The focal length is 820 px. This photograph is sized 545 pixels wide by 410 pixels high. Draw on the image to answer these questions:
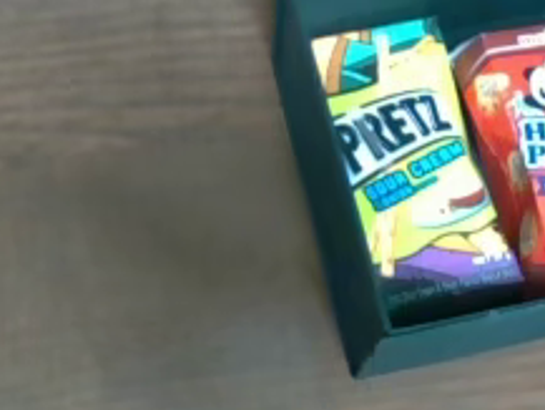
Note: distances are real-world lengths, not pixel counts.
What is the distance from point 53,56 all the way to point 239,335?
0.622 ft

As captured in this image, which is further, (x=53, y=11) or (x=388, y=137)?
(x=53, y=11)

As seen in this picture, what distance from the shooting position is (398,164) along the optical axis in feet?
1.301

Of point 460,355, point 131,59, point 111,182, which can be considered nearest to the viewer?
point 460,355

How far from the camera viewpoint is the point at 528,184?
1.239ft

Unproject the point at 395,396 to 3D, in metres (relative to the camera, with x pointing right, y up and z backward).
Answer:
(0.059, -0.092, -0.388)

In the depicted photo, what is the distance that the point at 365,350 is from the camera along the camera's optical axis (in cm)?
34.6

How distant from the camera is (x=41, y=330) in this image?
1.299 feet

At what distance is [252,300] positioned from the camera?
1.328ft

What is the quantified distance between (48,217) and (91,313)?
57mm

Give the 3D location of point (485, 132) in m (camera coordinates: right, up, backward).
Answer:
(0.102, 0.034, -0.402)

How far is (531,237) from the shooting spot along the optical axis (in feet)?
1.236

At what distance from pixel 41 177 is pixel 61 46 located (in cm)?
8.0

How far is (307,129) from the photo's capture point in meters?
0.397

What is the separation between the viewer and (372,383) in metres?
0.390

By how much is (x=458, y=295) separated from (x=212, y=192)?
136 millimetres

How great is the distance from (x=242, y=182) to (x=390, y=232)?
8.8 centimetres

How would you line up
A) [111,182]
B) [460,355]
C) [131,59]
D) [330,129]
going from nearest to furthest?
[330,129], [460,355], [111,182], [131,59]

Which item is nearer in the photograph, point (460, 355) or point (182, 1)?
point (460, 355)

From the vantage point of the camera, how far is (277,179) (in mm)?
431

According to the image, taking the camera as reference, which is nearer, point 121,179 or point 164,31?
point 121,179

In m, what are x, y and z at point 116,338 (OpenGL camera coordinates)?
(-0.077, -0.066, -0.395)

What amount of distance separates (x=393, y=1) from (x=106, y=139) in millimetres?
163
